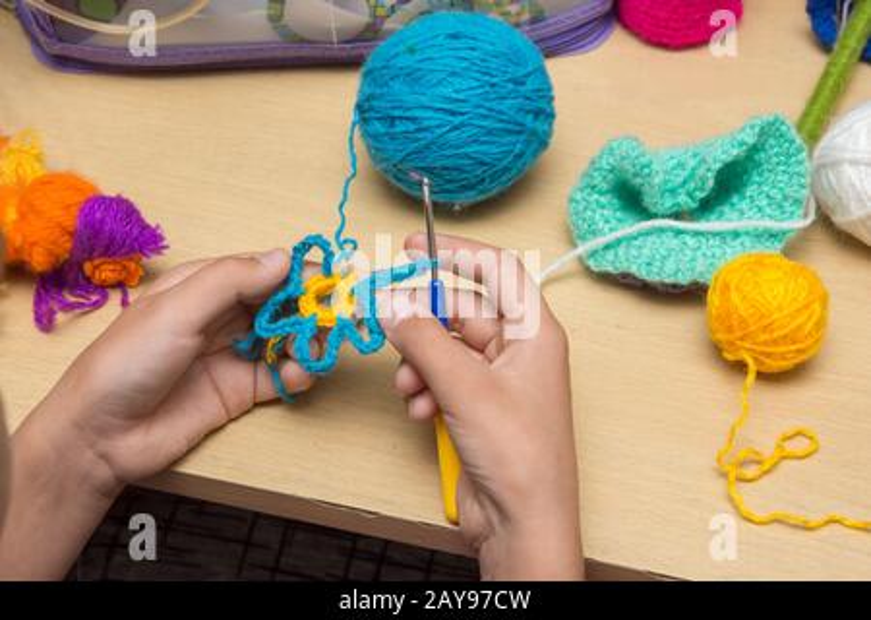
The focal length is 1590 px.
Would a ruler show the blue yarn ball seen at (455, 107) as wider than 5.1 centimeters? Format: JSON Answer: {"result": true}
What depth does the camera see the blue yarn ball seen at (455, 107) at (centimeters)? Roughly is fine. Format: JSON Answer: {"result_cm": 68}
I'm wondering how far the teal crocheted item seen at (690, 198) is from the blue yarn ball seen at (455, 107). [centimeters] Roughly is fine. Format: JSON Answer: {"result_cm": 11}
